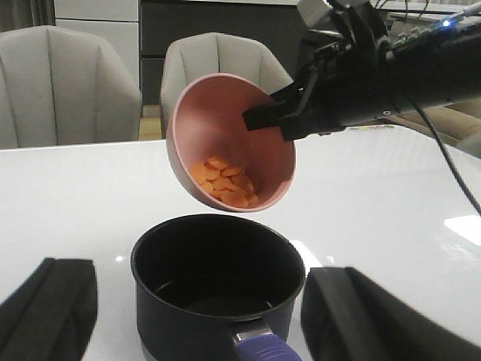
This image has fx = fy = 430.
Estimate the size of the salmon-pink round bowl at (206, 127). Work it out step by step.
Physical span ≈ 13.0 cm
Edge pixels: (196, 79), (259, 210)
Apparent span = √((259 − 196)² + (210 − 79)²) = 145 px
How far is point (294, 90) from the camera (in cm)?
39.8
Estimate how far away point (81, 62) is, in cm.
125.3
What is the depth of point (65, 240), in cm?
58.1
